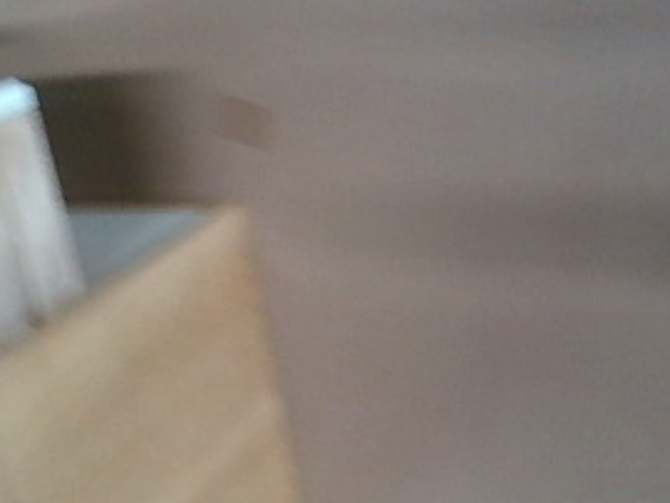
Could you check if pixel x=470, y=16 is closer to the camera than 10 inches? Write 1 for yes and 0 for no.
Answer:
0
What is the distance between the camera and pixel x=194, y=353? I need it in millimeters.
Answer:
Depth: 478 millimeters.
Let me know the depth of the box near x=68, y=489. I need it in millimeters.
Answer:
390 millimeters or so.
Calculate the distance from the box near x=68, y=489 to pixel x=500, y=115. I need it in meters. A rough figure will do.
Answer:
roughly 0.24 meters
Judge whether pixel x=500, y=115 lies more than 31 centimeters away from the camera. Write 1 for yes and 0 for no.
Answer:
1
